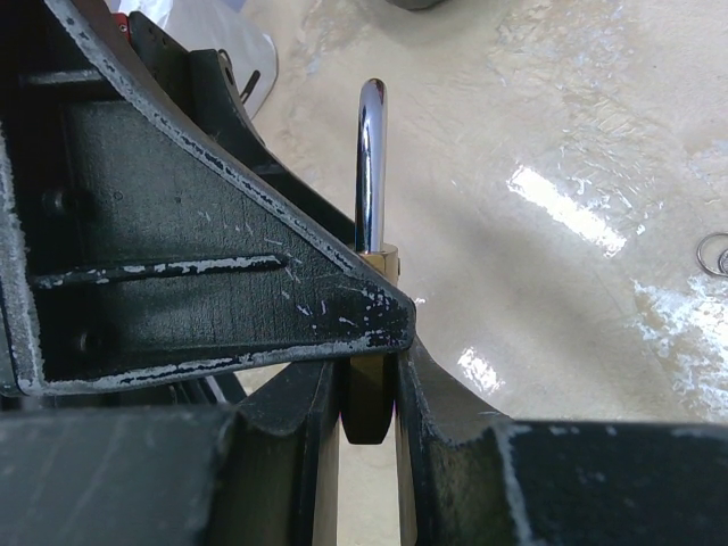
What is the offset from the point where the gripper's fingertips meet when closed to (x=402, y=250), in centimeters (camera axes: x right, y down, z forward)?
(2.3, -3.9, 17.6)

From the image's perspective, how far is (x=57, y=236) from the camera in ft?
0.303

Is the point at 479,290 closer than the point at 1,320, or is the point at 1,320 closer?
the point at 1,320

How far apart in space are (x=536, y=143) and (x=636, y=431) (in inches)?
11.00

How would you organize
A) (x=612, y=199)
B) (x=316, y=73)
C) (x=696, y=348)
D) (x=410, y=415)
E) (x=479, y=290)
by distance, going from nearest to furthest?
(x=410, y=415) → (x=696, y=348) → (x=612, y=199) → (x=479, y=290) → (x=316, y=73)

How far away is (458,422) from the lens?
71mm

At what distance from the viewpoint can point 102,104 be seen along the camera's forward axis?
0.094 m

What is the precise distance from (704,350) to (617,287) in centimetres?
5.0

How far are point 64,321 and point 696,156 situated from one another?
0.283 m

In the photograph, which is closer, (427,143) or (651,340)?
(651,340)

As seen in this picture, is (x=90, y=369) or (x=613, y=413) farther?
(x=613, y=413)

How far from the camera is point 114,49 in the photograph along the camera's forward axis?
88mm

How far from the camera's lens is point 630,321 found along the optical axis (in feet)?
0.785

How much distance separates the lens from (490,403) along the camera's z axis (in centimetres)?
27.5

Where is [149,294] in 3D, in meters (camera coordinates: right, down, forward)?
(-0.051, 0.003, 0.101)

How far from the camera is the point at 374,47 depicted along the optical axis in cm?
36.7

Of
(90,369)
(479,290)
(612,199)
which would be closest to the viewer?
(90,369)

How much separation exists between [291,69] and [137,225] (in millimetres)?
373

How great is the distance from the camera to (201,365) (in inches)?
3.80

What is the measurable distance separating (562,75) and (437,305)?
0.166m

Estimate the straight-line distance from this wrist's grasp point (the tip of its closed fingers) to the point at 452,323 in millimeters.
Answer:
157

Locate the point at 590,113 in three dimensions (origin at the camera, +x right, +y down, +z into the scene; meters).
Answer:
(0.130, -0.100, 0.265)

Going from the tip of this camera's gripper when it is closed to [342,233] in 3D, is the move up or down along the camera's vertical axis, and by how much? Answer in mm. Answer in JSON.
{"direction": "up", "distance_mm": 37}

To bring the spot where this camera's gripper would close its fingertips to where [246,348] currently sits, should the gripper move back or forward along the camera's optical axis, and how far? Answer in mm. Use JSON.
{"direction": "back", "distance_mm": 47}

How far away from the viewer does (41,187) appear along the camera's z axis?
0.089 m

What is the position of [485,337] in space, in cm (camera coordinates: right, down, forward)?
(7.1, 3.6, 28.2)

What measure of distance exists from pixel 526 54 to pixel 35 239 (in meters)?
0.301
